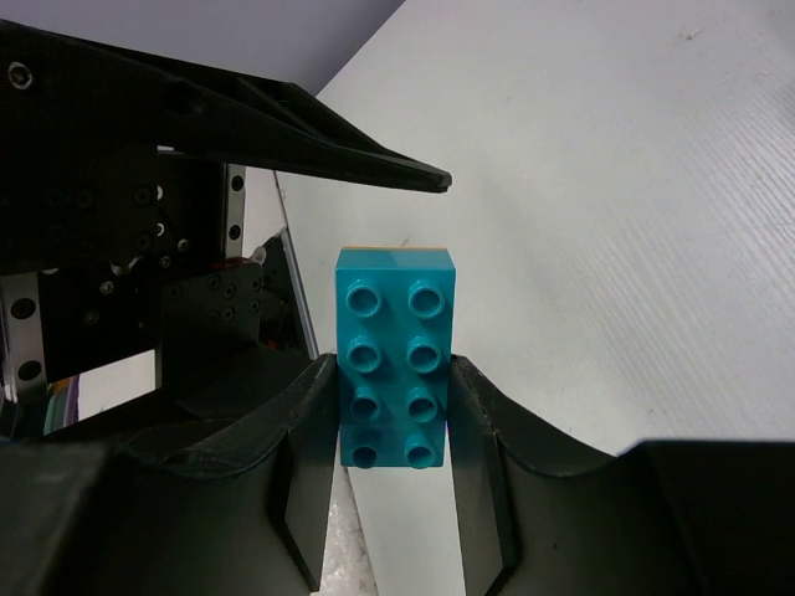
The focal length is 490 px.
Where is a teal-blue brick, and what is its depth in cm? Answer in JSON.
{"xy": [395, 294], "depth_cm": 12.9}
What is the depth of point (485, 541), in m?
0.08
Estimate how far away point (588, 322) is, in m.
0.34
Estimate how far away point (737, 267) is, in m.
0.29
